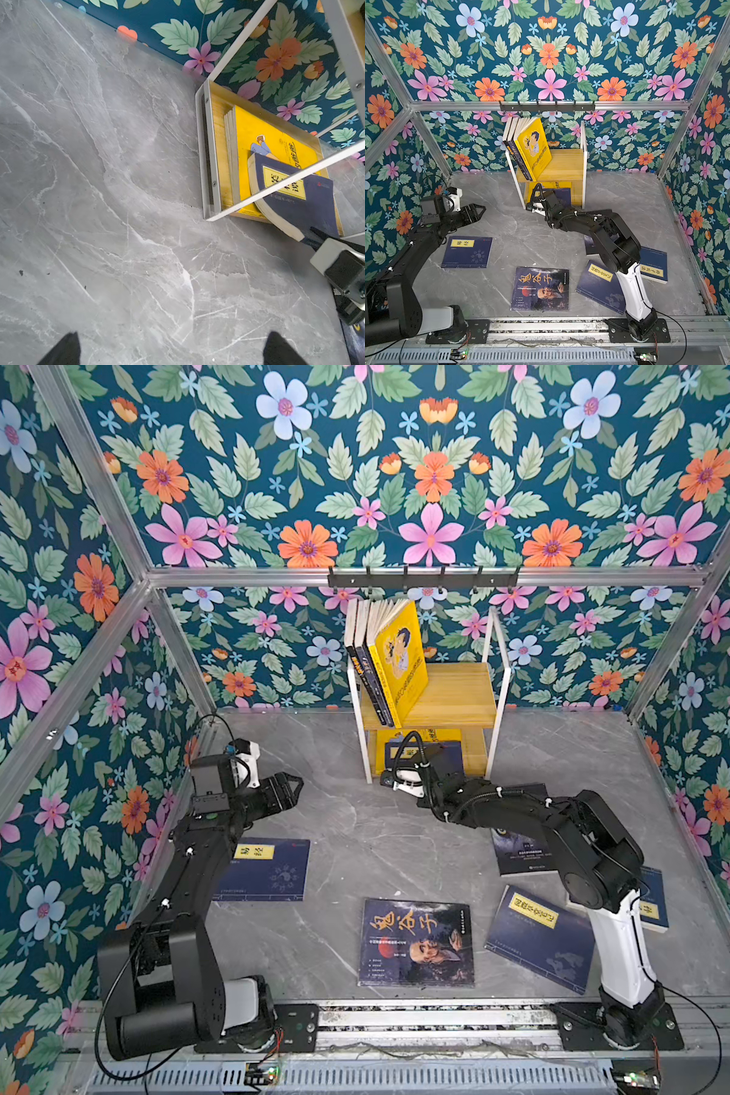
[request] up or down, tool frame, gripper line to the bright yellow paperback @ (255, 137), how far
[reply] Up by 14 mm
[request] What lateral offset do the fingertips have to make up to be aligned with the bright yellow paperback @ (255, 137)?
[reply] Right by 122 mm
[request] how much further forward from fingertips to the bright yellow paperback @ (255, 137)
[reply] 297 mm
